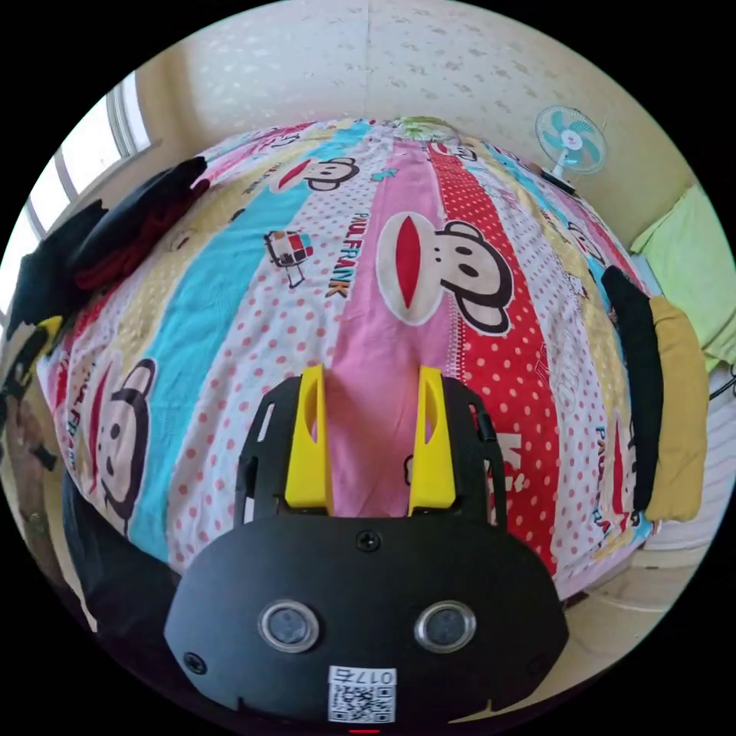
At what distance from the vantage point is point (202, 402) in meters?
0.138

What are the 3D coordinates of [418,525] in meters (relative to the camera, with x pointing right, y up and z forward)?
(0.013, -0.039, 0.047)

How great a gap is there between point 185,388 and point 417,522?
0.193 metres

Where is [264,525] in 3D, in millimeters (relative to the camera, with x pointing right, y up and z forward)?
(-28, -41, 46)

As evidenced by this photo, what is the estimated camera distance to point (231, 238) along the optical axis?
208 mm

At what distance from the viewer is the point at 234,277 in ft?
0.603

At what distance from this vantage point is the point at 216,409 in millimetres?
139

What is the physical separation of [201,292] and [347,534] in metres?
0.249

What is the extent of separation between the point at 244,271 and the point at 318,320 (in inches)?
4.39

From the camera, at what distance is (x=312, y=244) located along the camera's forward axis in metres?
0.203

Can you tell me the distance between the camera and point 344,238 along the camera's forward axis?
0.207 m

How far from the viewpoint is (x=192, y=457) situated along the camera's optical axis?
0.123m

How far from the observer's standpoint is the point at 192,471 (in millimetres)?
119

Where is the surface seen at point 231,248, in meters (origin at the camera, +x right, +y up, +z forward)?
(-0.167, 0.153, 0.201)

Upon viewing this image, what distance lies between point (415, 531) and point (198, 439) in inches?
6.45

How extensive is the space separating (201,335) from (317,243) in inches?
5.95

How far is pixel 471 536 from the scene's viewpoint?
43 millimetres

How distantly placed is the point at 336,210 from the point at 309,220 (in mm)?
41
